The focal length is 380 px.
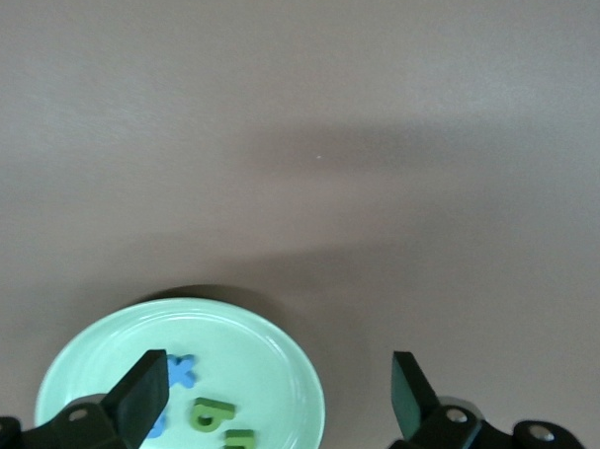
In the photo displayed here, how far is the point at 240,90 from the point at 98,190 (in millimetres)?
115

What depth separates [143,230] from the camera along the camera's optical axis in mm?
263

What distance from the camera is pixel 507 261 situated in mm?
303

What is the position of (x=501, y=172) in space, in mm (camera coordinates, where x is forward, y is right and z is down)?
(284, 151, -39)

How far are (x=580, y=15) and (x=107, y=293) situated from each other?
0.384 meters

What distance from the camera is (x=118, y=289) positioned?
271mm

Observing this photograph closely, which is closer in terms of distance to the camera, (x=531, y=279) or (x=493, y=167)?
(x=493, y=167)

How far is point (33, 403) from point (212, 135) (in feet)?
0.788

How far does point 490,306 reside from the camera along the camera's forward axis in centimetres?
31.1

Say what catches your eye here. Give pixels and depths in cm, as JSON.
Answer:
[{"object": "green b-like letter", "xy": [212, 415], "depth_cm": 29.0}]

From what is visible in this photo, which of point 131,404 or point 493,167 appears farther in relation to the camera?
point 493,167

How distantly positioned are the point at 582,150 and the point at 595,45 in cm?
7.3

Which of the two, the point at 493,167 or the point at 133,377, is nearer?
the point at 133,377

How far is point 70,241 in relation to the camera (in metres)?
0.259

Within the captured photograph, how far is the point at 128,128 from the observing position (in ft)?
0.809

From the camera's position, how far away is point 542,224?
0.981 ft

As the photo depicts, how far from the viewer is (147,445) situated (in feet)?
0.983

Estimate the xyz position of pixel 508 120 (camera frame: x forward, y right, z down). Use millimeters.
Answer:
(275, 151, -75)
